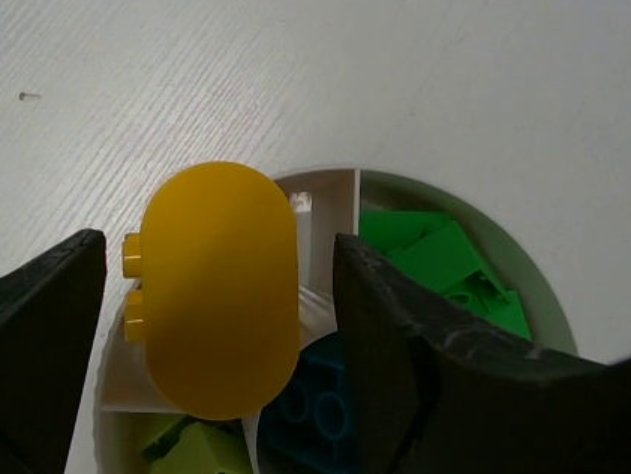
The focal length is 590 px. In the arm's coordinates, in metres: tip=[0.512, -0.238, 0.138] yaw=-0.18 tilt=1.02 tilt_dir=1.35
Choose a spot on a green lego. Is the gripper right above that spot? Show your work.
Green lego: at (207, 464)
Going straight down, the gripper lands at: (216, 244)
Error right in the image: about -0.002 m
Error up in the image: about -0.066 m
Image right, in the arm's axes = (cos(yaw), sin(yaw)) = (cos(-0.18), sin(-0.18)) = (0.984, -0.179)
Image up, in the arm's axes = (-sin(yaw), cos(yaw)) = (0.179, 0.984)
Move = error right * image right + error up * image up = -0.002 * (0.984, -0.179) + (-0.066) * (0.179, 0.984) = (-0.014, -0.065) m
Goal = tip + move = (0.512, -0.238) + (-0.014, -0.065) = (0.498, -0.303) m
Distance to move = sqrt((-0.014)^2 + (-0.065)^2) = 0.066 m
Lined up (within 0.02 m)? 0.066 >= 0.02, so no
